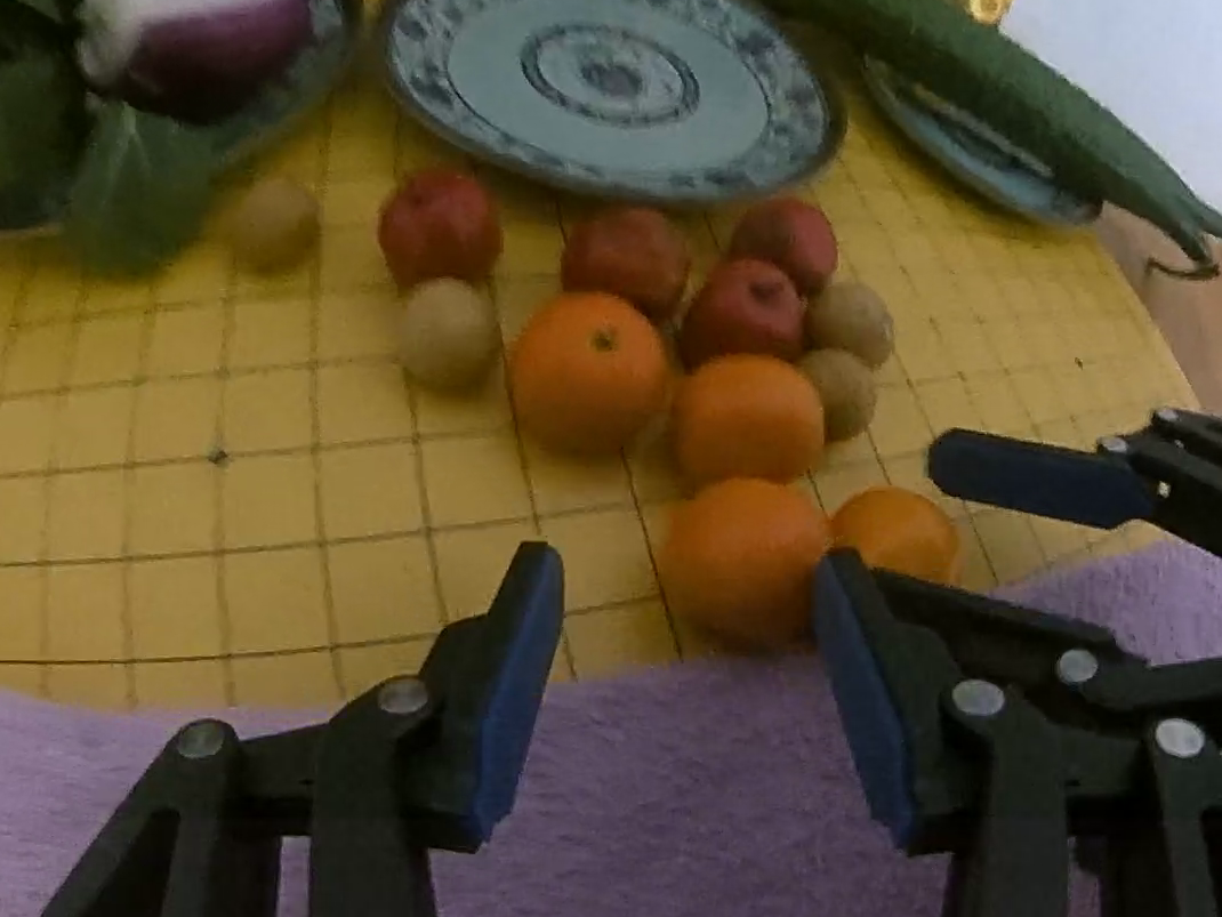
Between the purple towel at column 690, row 905 and the orange at column 588, row 369, what's the distance? No need to be exact. Answer: 111 mm
From the camera, how far is the blue-patterned plate at column 588, row 70? No need to be exact. Answer: 240 mm
I'm curious how wide the orange at column 588, row 369 is. No need to be exact. Answer: 35 mm
